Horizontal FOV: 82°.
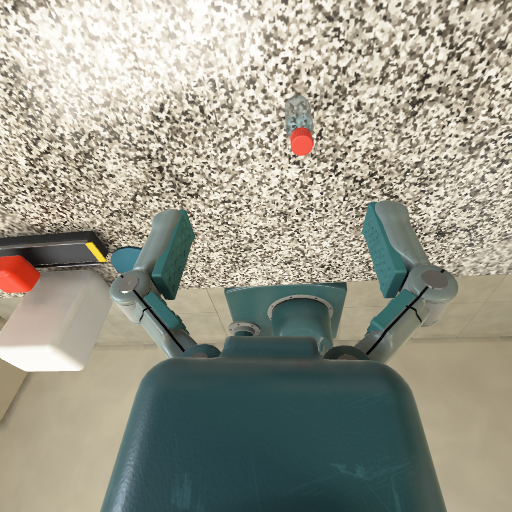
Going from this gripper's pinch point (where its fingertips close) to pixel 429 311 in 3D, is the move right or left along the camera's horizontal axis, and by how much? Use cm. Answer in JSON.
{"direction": "right", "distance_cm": 4.1}

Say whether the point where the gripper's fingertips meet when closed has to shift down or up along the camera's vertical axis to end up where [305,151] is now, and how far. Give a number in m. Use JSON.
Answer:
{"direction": "up", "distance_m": 0.090}

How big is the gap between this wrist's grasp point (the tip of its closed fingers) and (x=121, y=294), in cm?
6.3

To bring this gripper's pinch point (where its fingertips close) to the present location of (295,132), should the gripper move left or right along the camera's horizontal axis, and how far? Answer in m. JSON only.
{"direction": "right", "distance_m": 0.031}

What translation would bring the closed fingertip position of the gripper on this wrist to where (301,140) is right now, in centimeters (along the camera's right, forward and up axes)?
(3.6, 16.5, 9.7)

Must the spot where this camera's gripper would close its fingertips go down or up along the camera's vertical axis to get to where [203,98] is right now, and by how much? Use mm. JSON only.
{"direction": "up", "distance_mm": 173}

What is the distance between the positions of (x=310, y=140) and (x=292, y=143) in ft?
0.057

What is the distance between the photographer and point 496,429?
2058 millimetres

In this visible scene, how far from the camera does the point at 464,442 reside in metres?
2.034

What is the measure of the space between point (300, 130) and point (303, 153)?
0.86 inches

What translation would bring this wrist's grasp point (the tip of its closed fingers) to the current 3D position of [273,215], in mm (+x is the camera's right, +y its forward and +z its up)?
(21, 360, 51)

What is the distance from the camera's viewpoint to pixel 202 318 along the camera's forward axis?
8.078 feet

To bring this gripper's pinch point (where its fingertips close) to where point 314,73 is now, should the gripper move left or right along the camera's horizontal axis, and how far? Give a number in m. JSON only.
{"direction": "right", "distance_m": 0.057}

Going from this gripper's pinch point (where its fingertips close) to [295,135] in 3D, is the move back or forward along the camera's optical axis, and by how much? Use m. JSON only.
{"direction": "forward", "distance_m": 0.166}

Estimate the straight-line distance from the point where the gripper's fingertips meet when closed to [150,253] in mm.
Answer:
50

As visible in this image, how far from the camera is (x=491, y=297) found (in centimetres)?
206.8

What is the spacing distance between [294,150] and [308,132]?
21mm

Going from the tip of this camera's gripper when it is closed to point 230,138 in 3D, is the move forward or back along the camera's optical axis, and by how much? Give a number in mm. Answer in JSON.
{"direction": "forward", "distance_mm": 265}

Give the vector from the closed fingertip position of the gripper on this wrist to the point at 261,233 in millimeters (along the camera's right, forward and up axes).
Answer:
(2, 391, 24)

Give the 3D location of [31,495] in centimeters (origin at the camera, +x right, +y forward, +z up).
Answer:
(-167.8, 217.5, -179.0)
